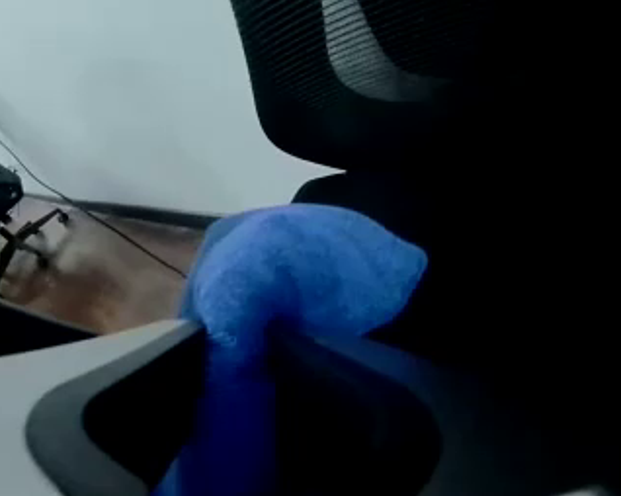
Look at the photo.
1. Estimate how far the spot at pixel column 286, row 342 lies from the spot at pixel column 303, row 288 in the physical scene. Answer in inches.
0.9 in
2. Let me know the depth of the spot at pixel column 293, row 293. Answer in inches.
4.3 in
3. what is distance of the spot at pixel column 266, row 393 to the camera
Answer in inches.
4.1 in
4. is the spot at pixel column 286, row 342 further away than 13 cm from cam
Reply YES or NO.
NO
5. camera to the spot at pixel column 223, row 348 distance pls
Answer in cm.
9.9 cm
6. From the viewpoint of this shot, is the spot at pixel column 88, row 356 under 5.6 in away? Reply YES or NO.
YES
